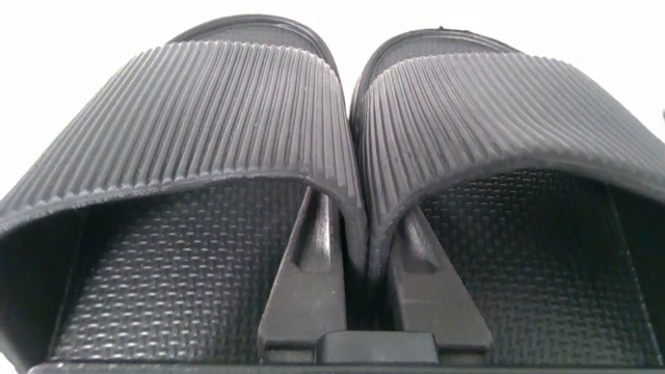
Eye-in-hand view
Q: Which sits closer to the camera, pixel (238,234) or pixel (30,150), in this frame?
A: Looks like pixel (238,234).
Q: What is the distance between the camera and pixel (42,136)?
A: Somewhere near 264 millimeters.
Q: How far away from the viewer does pixel (615,77) sit?
A: About 256 millimeters from the camera.
Q: how far between pixel (30,150) and pixel (238,234)
A: They're about 255 millimeters apart.
Q: how far between pixel (615,77) and pixel (42,136)
A: Roughly 444 millimeters.
